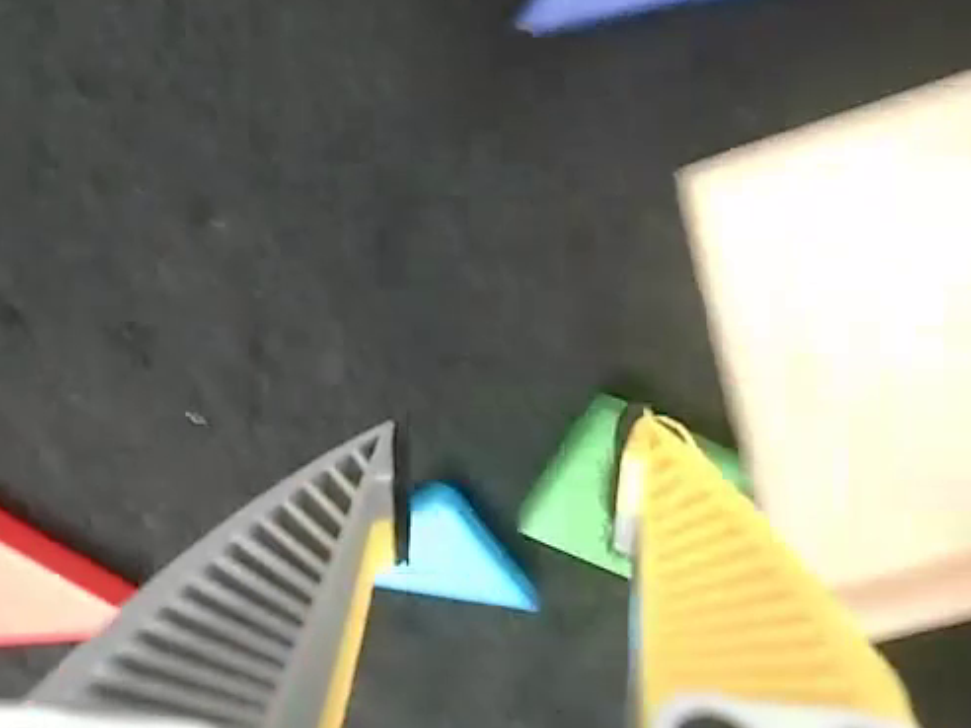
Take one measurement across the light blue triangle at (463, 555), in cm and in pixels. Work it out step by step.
Real size ≈ 2.4 cm
Edges: (456, 601), (473, 494)
Size in the image = √((473 − 456)² + (601 − 494)²) = 108 px
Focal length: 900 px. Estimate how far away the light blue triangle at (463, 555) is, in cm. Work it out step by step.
Depth = focal length × real size ÷ size in the image = 900 × 2.4 ÷ 108 = 20.0 cm
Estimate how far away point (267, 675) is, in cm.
8.4
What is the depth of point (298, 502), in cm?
11.1
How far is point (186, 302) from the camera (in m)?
0.168
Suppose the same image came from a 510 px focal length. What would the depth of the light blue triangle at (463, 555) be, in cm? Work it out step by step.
Depth = focal length × real size ÷ size in the image = 510 × 2.4 ÷ 108 = 11.3 cm
